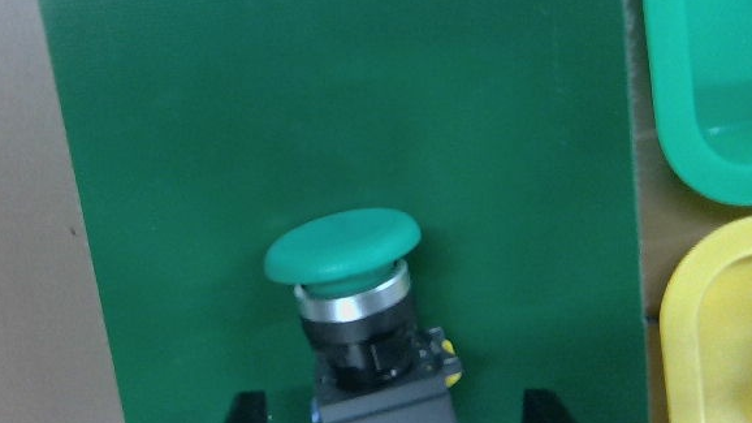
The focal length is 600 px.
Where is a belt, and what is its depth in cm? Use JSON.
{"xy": [322, 46], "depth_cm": 15.3}
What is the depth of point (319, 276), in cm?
13.7
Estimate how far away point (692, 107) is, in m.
0.205
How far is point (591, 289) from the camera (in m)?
0.168
